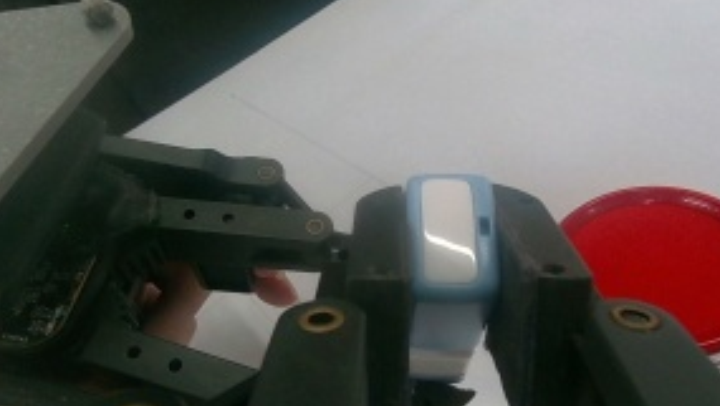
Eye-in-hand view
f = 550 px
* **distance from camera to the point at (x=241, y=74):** 47.3 cm
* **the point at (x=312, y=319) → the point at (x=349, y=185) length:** 24.1 cm
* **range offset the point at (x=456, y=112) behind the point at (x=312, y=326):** 25.5 cm
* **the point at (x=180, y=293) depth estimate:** 18.4 cm
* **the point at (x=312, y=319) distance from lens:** 7.2 cm
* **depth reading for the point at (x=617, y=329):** 6.7 cm
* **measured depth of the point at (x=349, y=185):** 31.1 cm
